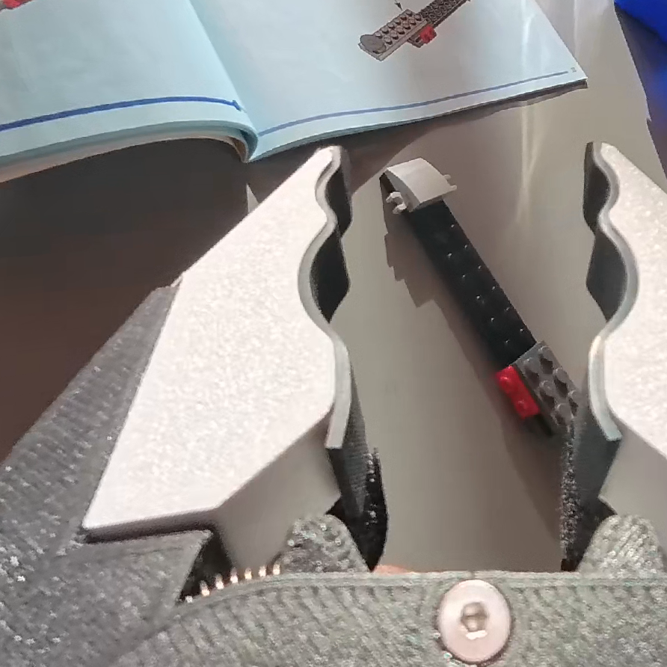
the long black lego assembly at (472,281) depth from viewpoint (inches) ... 7.3
pixel (428,102) distance from viewpoint (inches) ... 8.3
depth separation pixel (64,639) to pixel (303,63) (inches) ... 4.7
